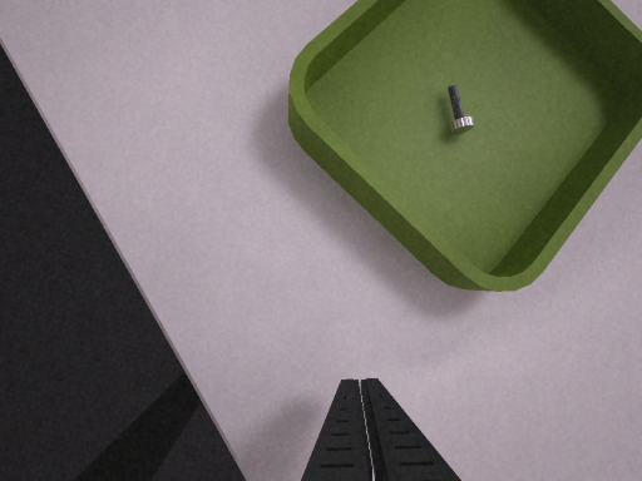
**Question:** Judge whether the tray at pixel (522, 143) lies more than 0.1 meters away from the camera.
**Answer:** Yes

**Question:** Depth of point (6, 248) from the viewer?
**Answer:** Maybe 0.833 meters.

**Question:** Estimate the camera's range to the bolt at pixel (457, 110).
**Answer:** Depth: 0.136 meters.

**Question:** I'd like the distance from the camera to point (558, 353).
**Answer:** Approximately 0.137 meters.

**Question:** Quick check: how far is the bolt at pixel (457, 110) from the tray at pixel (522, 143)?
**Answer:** I'd say 0.039 meters.

